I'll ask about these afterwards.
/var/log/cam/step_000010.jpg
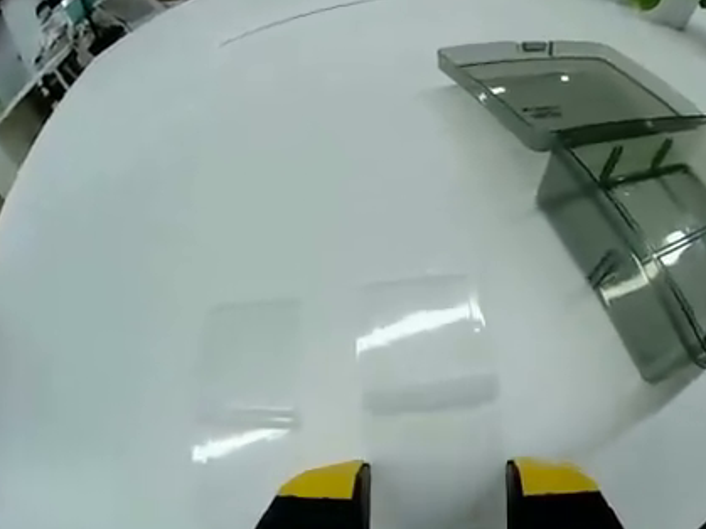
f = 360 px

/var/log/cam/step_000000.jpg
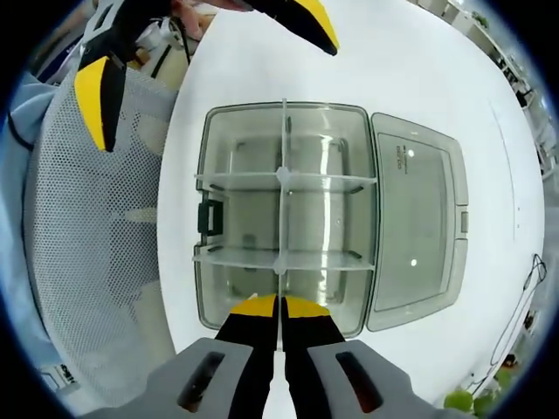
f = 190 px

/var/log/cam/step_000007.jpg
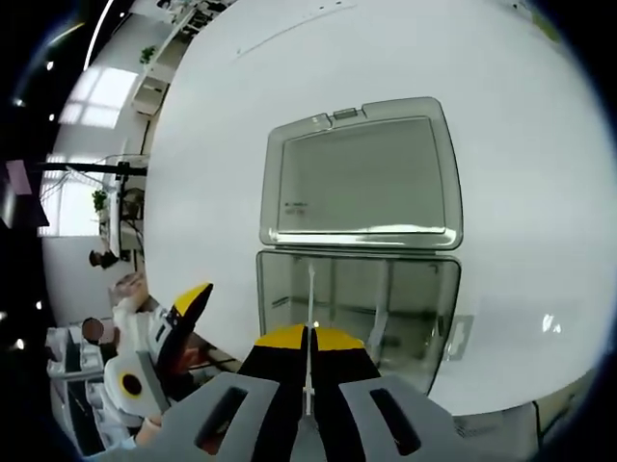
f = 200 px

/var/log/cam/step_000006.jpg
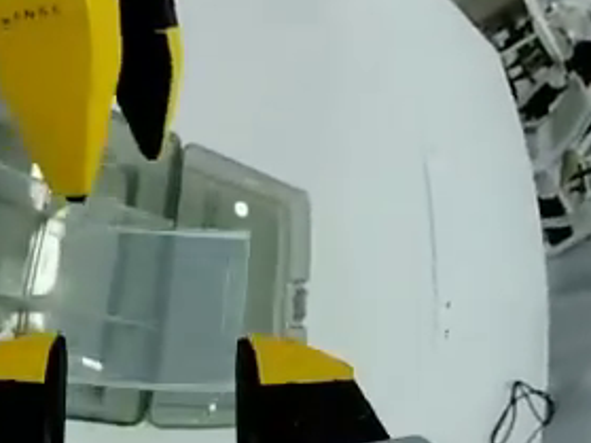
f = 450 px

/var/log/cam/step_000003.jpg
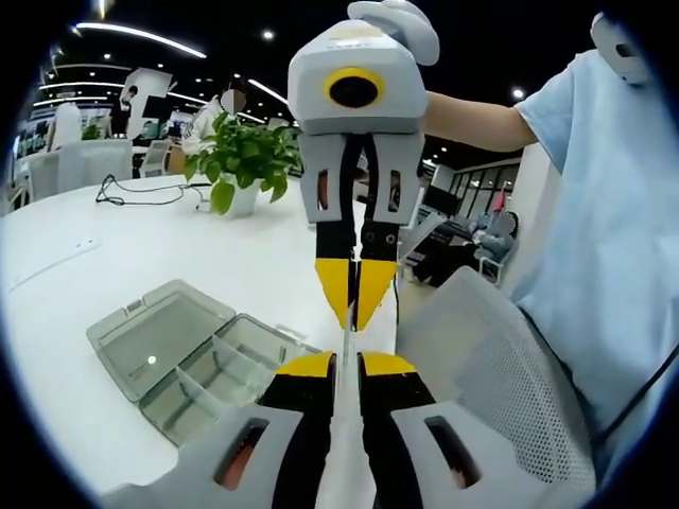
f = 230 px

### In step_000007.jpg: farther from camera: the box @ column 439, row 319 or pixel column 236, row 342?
Pixel column 236, row 342

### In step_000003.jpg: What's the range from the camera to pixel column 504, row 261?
Approx. 1.93 metres

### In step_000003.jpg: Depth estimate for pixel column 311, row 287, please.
Approx. 0.40 metres

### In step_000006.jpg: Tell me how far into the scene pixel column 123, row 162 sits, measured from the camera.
Approx. 0.26 metres

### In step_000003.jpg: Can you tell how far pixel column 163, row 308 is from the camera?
Approx. 0.19 metres

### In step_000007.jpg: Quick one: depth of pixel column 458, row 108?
Approx. 0.12 metres

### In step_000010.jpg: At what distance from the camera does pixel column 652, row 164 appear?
Approx. 0.16 metres

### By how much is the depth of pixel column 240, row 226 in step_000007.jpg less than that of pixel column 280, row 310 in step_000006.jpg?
0.05 metres

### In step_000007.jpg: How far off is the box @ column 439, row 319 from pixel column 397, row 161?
Approx. 0.13 metres

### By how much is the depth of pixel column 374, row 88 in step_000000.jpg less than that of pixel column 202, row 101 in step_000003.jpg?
3.45 metres

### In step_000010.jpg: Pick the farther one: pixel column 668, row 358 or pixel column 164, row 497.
Pixel column 164, row 497

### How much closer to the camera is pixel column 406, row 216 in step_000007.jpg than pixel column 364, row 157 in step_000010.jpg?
0.07 metres

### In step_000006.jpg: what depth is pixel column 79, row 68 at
Approx. 0.07 metres

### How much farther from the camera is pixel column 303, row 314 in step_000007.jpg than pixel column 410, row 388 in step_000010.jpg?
0.07 metres

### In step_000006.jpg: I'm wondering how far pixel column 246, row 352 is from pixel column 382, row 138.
Approx. 0.42 metres

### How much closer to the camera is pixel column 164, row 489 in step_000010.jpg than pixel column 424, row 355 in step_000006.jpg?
0.34 metres

